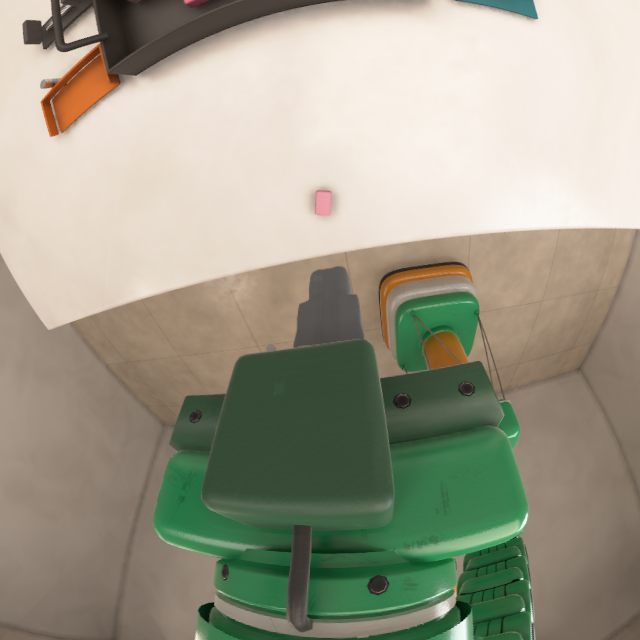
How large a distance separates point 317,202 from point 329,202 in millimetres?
16

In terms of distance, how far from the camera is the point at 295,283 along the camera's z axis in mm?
1313

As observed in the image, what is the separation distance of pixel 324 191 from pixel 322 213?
30mm

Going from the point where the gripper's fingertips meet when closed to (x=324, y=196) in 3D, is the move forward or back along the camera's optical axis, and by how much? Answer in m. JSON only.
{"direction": "forward", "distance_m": 0.173}

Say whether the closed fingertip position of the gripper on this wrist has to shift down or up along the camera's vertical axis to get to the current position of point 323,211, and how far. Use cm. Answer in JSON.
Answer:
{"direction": "up", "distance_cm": 12.5}

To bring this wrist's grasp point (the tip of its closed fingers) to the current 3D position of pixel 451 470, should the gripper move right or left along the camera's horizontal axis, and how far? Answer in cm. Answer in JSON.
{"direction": "right", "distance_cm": 2.1}

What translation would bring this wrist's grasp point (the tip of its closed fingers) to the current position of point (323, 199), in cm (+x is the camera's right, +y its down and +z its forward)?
(-0.3, -13.8, 17.6)

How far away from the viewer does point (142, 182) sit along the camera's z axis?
0.315m

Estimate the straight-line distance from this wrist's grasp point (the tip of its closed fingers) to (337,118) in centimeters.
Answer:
25.7

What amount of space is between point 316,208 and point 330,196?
0.025 metres

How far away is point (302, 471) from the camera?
1.45 inches

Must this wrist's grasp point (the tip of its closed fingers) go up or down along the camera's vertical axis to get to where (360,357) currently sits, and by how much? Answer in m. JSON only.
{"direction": "down", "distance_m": 0.025}

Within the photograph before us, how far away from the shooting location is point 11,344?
95.4 cm

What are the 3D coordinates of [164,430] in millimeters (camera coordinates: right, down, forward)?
(-1606, 1141, 2362)

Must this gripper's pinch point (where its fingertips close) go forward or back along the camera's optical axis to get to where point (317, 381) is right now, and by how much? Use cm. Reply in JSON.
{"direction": "back", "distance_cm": 10.7}

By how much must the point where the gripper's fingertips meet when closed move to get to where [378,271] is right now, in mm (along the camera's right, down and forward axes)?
(268, -210, 1102)

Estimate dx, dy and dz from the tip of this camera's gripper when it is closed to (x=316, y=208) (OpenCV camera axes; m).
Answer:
(-0.012, -0.129, 0.184)

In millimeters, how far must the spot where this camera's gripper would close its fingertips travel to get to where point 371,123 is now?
260

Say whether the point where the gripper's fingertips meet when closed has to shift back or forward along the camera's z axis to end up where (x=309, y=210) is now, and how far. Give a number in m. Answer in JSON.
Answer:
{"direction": "forward", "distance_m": 0.198}

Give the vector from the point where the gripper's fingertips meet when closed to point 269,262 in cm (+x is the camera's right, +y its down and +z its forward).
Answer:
(-8.4, -7.0, 25.1)
